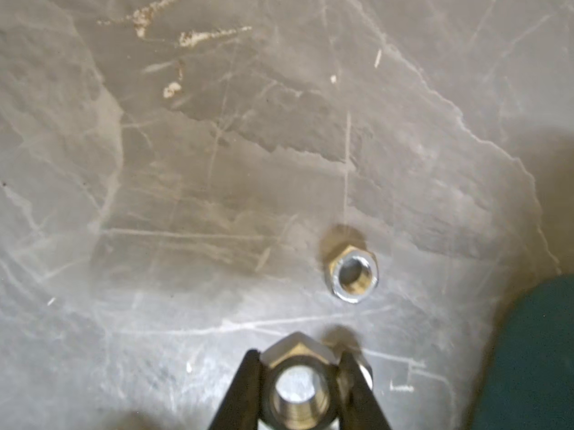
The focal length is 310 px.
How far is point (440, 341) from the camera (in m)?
0.150
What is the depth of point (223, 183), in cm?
13.0
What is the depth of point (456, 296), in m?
0.150
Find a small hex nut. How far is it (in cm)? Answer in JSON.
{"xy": [351, 270], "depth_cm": 13.9}
